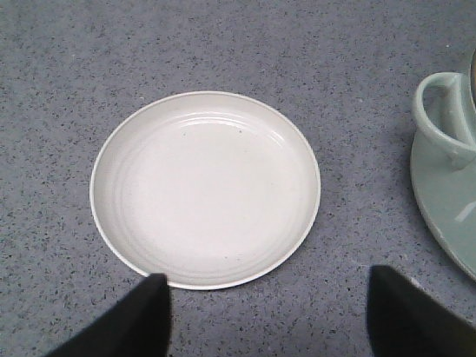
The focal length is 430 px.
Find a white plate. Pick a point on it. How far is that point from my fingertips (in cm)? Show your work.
Where the fingertips would meet: at (269, 298), depth: about 12.0 cm
White plate: at (205, 181), depth: about 39.5 cm
Ahead = object depth - fingertip depth = 39.5 - 12.0 = 27.5 cm
Right of the fingertips: about -5.8 cm
Down from the fingertips: about -3.8 cm
Straight-line distance = sqrt(ahead^2 + right^2 + down^2) = sqrt(27.5^2 + (-5.8)^2 + (-3.8)^2) = 28.4 cm
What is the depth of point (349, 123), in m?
0.454
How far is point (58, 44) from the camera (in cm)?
47.7
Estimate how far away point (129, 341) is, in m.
0.088
